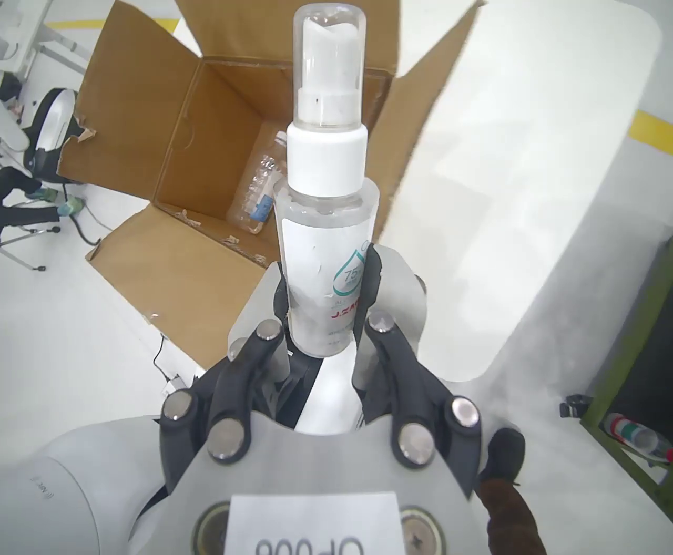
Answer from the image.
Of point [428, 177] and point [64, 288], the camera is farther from point [64, 288].
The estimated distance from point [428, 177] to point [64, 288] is 108.9in.
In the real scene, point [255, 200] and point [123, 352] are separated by 71.0in, point to point.
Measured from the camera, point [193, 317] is 10.6in away.
